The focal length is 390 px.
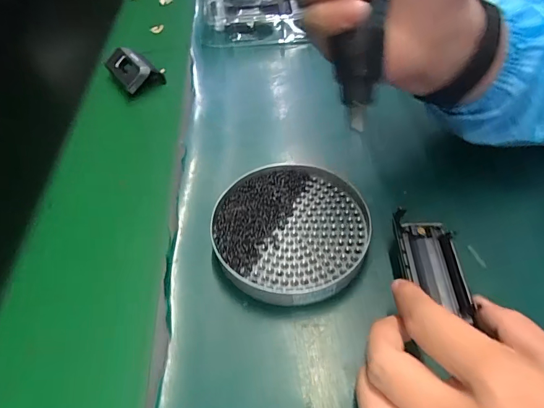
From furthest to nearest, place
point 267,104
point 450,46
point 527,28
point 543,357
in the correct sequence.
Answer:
1. point 267,104
2. point 527,28
3. point 450,46
4. point 543,357

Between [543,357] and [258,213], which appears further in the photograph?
[258,213]

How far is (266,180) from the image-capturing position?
0.314 metres

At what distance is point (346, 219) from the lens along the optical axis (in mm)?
292

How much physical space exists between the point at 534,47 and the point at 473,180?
0.369 ft

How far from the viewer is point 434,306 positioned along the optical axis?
19.6 cm

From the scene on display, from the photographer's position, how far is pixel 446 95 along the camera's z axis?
274mm

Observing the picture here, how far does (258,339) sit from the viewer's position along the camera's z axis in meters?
0.262

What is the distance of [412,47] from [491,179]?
16.1cm

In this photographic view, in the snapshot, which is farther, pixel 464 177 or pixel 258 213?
pixel 464 177

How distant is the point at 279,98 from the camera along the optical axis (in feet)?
1.388

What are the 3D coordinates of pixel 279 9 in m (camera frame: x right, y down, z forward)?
(0.009, -0.236, 0.469)

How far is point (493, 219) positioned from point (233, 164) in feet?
0.760

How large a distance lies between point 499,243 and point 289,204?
184mm

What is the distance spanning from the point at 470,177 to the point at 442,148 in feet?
0.116

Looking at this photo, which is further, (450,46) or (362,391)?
(450,46)

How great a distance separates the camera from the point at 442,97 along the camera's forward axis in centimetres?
27.5

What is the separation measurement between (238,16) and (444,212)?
1.068 ft

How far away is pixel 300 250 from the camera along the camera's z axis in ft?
0.909

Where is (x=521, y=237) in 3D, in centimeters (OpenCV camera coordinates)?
(20.8, 2.8, 32.6)

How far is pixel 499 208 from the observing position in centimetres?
33.2

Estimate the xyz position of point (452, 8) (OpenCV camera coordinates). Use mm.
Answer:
(103, -111, 222)

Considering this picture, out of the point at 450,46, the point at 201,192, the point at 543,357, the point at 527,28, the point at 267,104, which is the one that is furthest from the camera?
the point at 267,104
